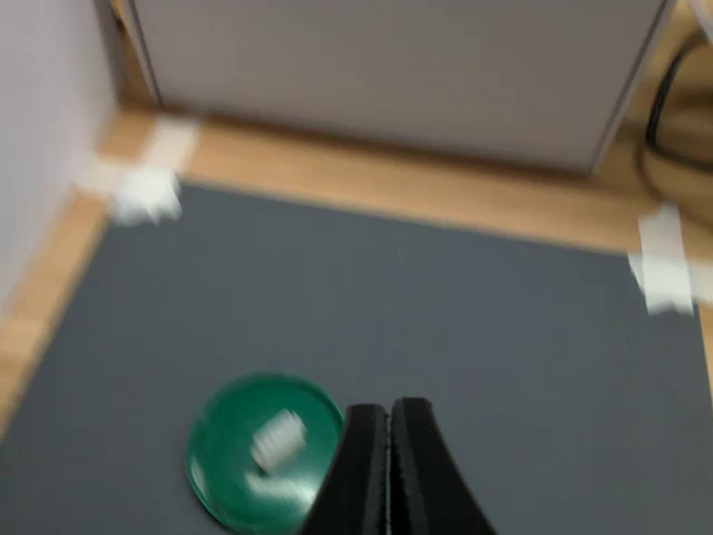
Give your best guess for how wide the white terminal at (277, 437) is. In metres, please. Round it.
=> 0.03 m
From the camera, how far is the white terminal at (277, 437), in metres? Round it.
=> 0.37 m
